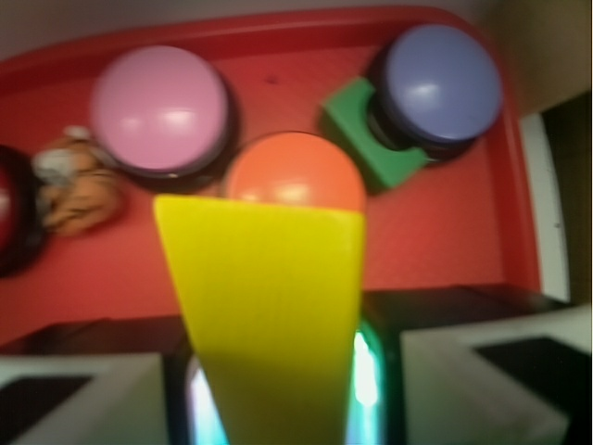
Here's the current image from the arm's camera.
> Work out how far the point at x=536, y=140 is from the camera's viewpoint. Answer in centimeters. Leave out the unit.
21
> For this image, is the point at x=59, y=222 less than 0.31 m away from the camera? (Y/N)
Y
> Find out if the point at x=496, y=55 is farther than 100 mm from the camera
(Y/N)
Y
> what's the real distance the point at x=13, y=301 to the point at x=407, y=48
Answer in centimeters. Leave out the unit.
29
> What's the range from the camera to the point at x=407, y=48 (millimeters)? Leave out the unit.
165
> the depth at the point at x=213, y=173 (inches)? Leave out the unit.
7
